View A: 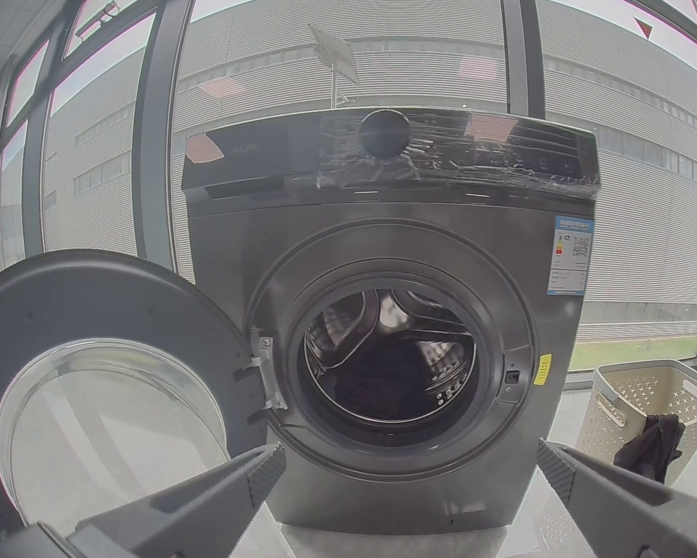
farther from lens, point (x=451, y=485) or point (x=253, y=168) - Point (x=451, y=485).
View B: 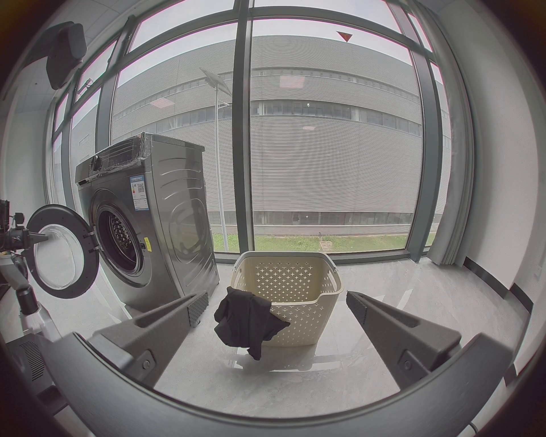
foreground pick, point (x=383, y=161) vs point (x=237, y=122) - Point (x=237, y=122).
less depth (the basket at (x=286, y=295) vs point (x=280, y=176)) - The basket at (x=286, y=295).
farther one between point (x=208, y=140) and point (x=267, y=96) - Point (x=208, y=140).
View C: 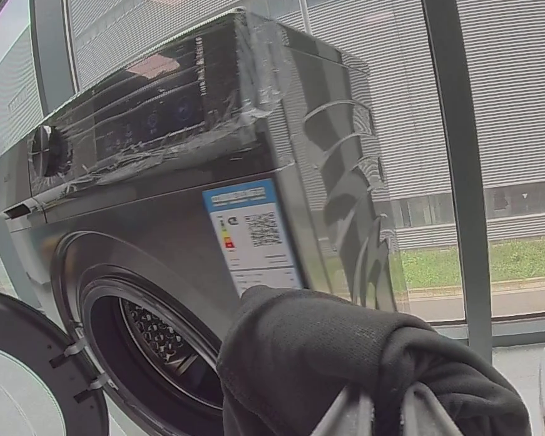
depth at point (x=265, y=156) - 24.3 cm.
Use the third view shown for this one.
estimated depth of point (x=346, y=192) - 36.6 cm.
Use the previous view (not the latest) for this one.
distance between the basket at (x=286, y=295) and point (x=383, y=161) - 109.1 cm.
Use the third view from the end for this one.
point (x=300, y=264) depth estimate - 37.0 cm.
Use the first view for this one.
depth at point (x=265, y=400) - 40.0 cm.
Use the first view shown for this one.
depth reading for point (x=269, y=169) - 33.9 cm.
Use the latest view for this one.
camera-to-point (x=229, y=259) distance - 29.2 cm.
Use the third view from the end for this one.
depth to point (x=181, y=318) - 29.7 cm.
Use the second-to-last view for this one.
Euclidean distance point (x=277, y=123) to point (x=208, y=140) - 47.6 cm.
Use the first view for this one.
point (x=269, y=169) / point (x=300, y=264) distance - 13.0 cm.
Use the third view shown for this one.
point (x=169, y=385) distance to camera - 59.9 cm.
